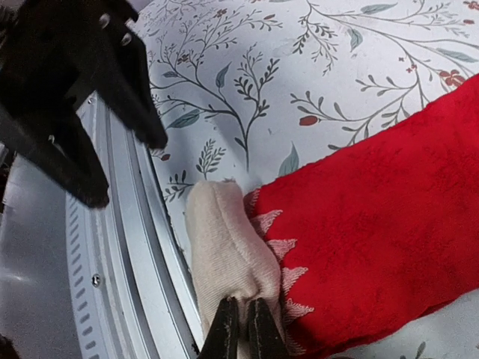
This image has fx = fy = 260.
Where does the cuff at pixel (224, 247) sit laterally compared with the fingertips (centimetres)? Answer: My estimate is 0.7 centimeters left.
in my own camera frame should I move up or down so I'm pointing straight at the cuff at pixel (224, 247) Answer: Up, in the camera frame.
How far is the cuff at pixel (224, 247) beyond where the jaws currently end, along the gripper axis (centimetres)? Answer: Roughly 1.2 centimeters ahead of the tips.
